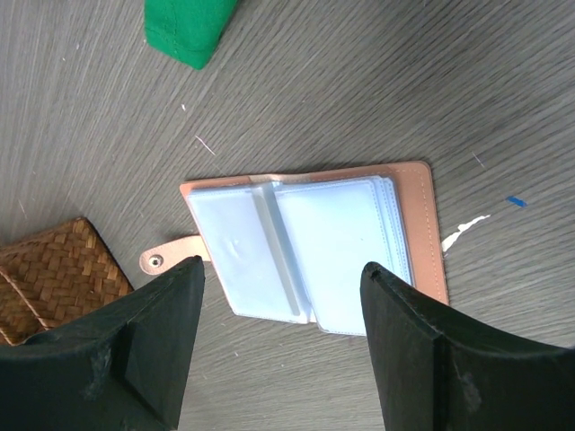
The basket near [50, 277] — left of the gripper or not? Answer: yes
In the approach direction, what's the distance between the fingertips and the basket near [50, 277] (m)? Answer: The basket near [50, 277]: 0.089 meters.
